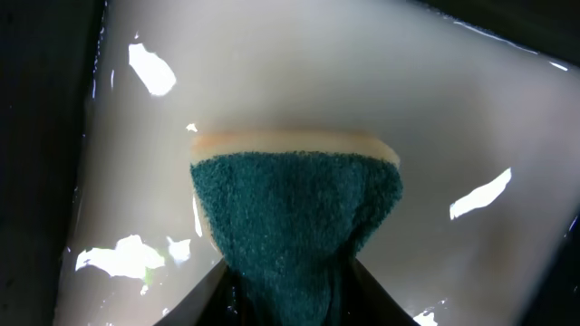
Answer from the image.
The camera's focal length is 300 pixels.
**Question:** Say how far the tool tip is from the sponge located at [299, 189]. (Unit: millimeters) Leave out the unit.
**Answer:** 30

